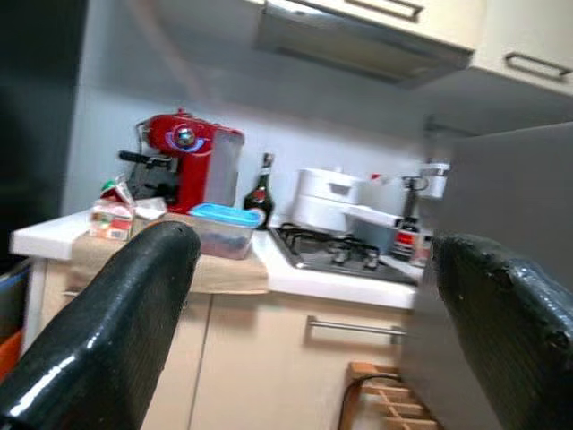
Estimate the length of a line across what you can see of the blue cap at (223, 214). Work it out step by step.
Real size ~ 12.6 cm
Opposite edges: (192, 208), (260, 221)
Size in pixels = sqrt((260 - 192)**2 + (221 - 208)**2) = 69 px
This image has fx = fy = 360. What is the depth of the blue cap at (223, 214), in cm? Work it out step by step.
Depth = focal length * real size / size in pixels = 360 * 12.6 / 69 = 65.7 cm
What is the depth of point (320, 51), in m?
1.054
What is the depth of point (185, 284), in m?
0.094
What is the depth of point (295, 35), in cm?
97.2
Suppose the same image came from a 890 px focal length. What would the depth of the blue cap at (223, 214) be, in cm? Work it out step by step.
Depth = focal length * real size / size in pixels = 890 * 12.6 / 69 = 162.5 cm
